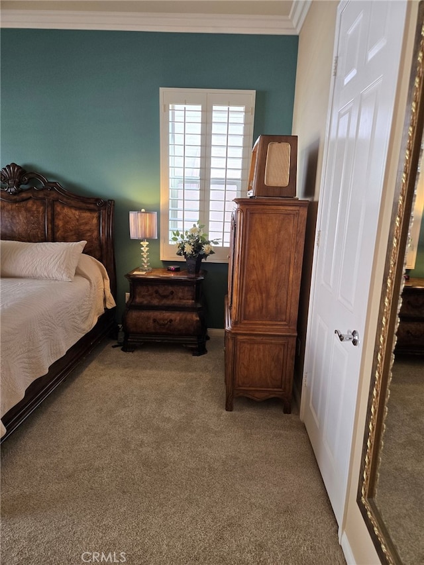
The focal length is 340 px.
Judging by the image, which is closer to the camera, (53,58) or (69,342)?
(69,342)

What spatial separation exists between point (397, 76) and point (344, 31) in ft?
2.90

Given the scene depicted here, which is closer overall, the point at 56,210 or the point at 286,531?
the point at 286,531

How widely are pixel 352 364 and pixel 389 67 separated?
1100 millimetres

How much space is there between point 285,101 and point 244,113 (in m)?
0.40

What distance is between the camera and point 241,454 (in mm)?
1970

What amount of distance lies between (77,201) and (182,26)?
6.24 feet

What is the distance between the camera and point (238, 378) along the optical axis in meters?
2.37

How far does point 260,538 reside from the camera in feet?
4.82

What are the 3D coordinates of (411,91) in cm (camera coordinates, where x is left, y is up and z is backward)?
(-59, 56, -101)

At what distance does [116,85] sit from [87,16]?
609mm

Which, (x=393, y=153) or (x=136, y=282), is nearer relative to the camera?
(x=393, y=153)

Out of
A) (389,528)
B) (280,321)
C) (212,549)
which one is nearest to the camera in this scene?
(389,528)

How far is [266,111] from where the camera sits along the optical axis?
130 inches

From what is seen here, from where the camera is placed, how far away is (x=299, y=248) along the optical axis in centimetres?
218

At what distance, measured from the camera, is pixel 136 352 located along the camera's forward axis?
3.28 m

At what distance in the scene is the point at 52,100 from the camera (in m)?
3.37

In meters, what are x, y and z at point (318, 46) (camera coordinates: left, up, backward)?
(-0.74, 1.64, -2.38)

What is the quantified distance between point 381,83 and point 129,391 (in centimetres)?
241

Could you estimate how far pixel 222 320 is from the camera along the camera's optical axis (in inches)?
147

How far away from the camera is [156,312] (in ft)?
10.6

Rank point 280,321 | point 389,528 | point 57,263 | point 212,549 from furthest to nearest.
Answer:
1. point 57,263
2. point 280,321
3. point 212,549
4. point 389,528

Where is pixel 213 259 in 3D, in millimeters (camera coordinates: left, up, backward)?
(-17, 235, -3562)
